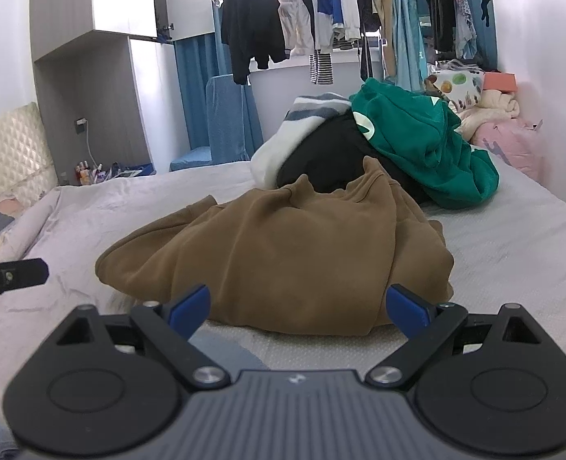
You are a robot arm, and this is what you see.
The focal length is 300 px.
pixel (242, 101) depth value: 198.0 centimeters
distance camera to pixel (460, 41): 116.1 centimeters
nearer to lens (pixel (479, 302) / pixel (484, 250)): pixel (479, 302)
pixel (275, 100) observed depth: 245.4 centimeters
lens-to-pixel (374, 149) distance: 59.3 centimeters
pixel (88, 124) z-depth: 158.1 centimeters
